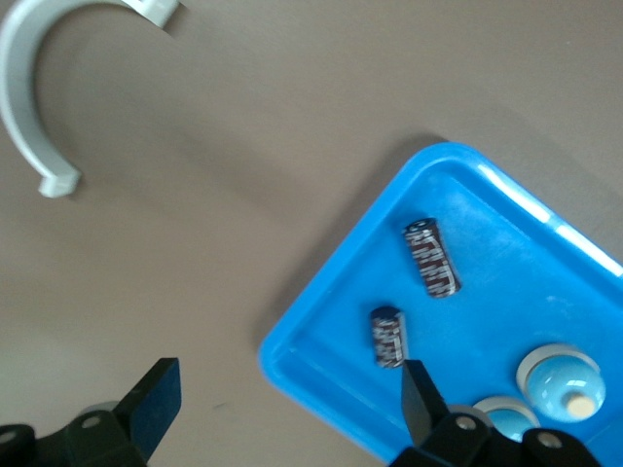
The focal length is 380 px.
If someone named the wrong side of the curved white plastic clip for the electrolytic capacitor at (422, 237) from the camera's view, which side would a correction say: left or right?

right

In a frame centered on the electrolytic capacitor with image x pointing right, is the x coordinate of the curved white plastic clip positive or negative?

negative

